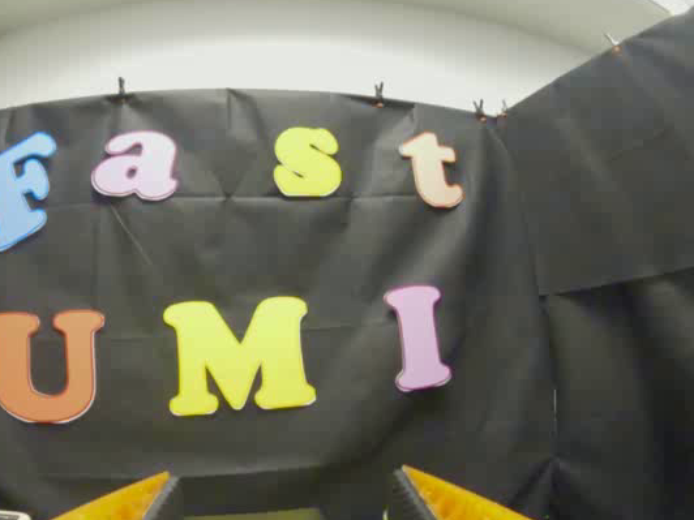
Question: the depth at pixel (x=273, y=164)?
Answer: 1.203 m.

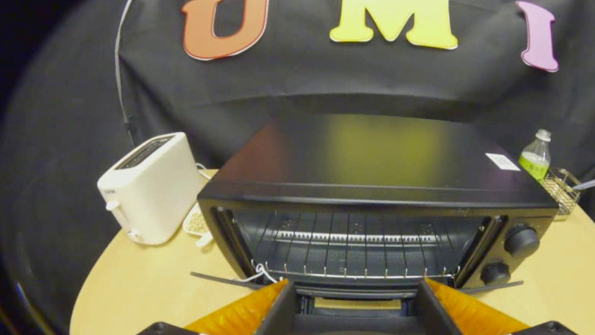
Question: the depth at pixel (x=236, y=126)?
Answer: 0.704 m.

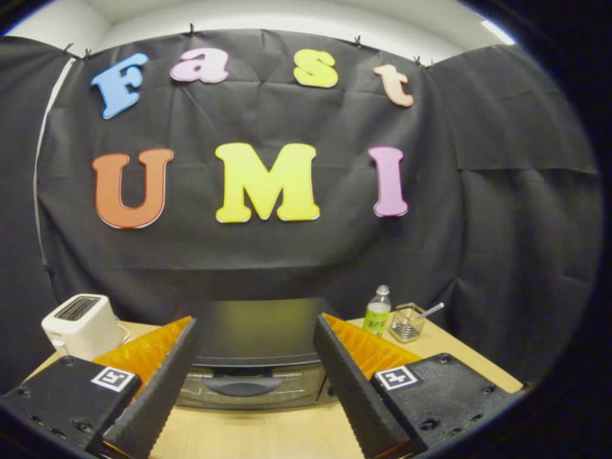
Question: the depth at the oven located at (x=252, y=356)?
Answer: 0.278 m.

